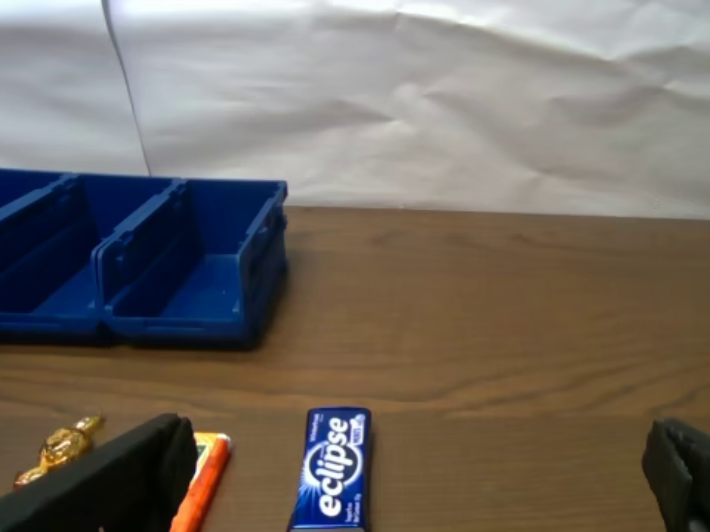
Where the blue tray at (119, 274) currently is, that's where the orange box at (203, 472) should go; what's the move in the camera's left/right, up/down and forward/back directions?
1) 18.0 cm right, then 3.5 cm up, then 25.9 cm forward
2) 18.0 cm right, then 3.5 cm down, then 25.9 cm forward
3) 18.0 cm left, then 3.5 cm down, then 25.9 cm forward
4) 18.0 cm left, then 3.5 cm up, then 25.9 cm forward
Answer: 4
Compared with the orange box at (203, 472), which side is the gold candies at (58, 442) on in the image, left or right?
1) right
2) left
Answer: 2
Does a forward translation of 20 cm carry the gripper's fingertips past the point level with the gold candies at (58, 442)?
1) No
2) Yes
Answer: 2
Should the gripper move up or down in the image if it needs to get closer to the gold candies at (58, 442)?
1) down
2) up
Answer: 1
